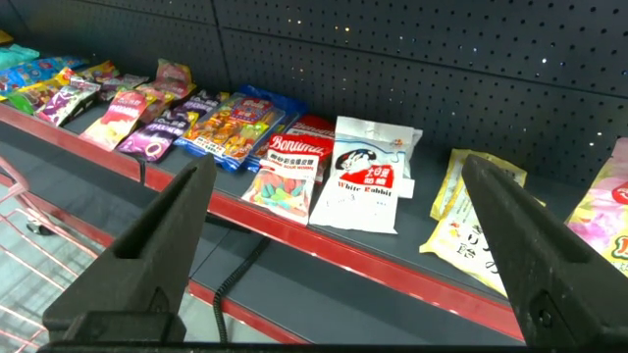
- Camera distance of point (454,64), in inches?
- 21.5 in
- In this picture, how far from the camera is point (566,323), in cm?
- 7.2 cm
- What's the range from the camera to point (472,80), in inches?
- 21.7 in
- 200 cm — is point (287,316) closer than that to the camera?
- yes
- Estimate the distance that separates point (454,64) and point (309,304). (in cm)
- 64.5 cm
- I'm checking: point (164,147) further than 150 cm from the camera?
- no
